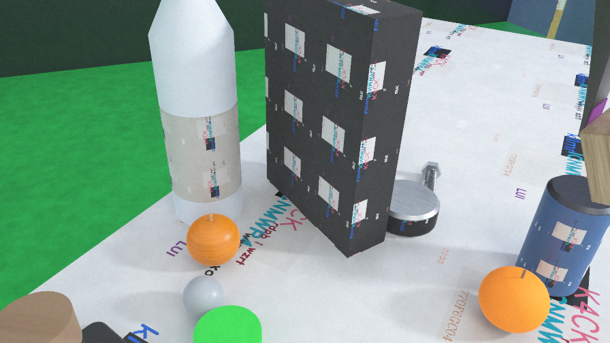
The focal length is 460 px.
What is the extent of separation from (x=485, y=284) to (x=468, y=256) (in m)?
0.097

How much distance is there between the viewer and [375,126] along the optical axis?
0.457 m

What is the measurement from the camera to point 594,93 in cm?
28.2

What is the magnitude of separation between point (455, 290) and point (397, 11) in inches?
11.87

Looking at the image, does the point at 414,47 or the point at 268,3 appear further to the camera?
the point at 268,3

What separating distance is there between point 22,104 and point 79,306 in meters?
2.310

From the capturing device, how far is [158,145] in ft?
6.826

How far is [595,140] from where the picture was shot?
0.289 metres

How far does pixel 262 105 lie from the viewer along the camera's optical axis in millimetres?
2461

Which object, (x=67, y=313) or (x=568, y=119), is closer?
(x=67, y=313)

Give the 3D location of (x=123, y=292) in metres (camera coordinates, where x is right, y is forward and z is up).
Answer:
(-0.193, 0.493, -0.128)

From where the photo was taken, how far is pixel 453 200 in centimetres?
64.7

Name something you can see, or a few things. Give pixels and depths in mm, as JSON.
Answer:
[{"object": "bolt", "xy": [431, 174], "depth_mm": 664}, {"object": "box", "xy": [338, 110], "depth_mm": 473}, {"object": "can", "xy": [412, 209], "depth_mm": 570}, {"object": "ball", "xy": [203, 295], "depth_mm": 444}]

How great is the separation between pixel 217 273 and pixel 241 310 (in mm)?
87

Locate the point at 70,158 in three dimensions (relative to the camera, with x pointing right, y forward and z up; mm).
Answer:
(-999, 1974, 57)

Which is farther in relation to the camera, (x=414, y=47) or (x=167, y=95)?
(x=167, y=95)

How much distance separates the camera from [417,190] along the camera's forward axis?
60.5 centimetres

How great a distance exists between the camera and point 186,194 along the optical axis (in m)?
0.557
